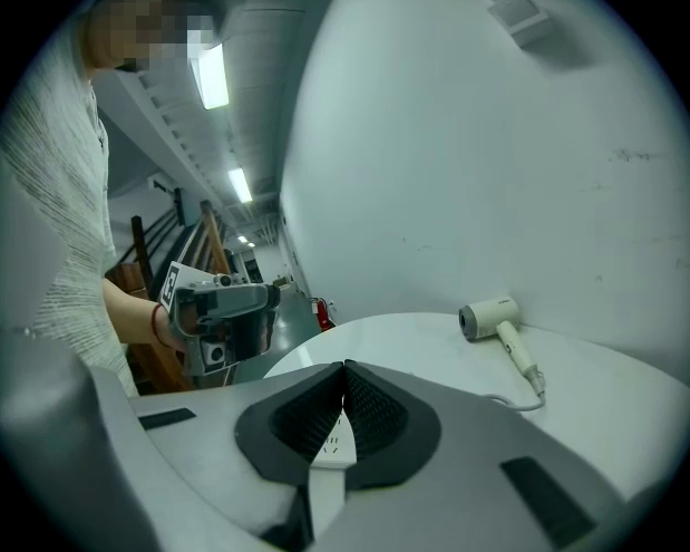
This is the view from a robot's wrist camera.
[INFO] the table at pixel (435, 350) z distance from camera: 30.3 centimetres
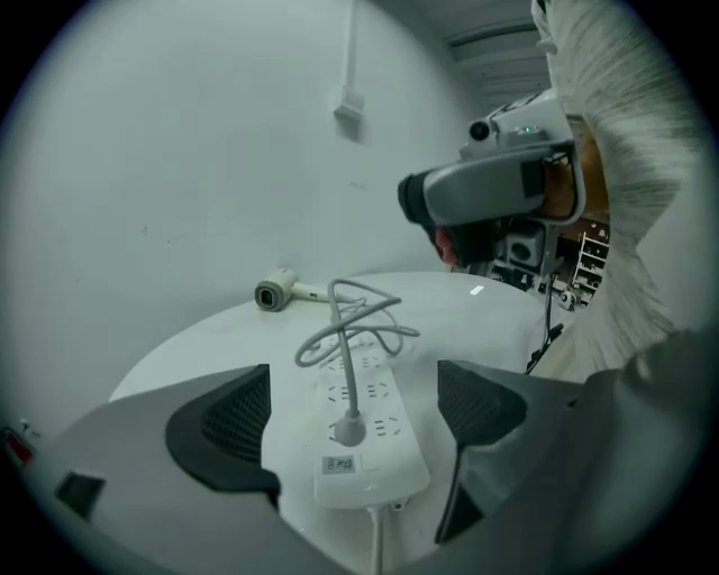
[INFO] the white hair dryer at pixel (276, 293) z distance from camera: 33.6 centimetres
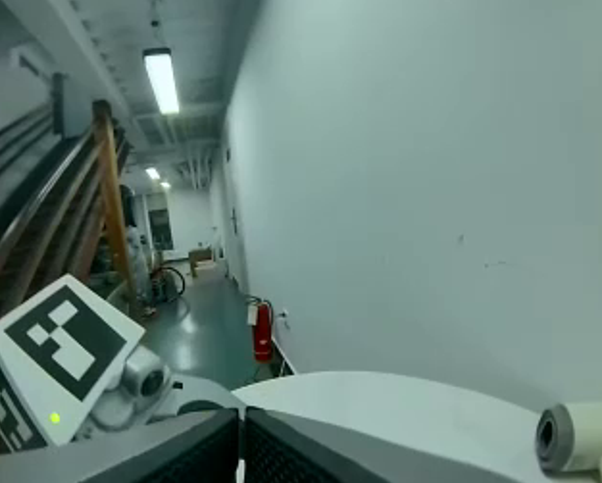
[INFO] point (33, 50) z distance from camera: 189.3 centimetres
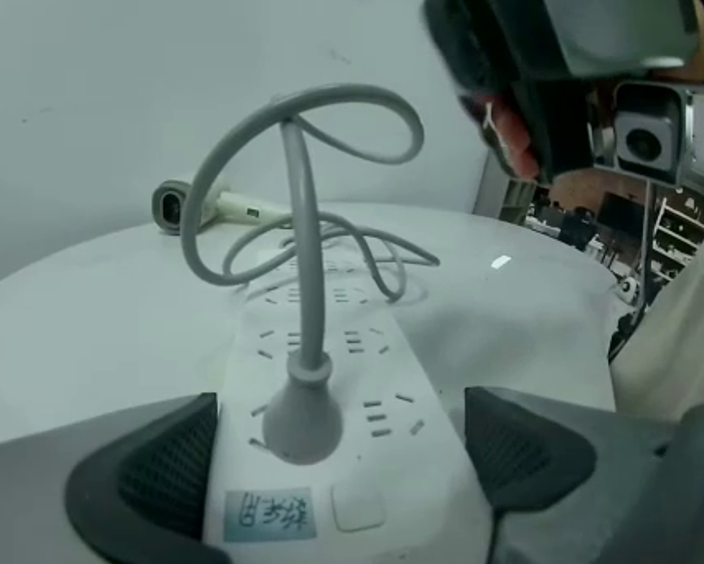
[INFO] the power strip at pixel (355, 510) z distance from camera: 5.8 centimetres
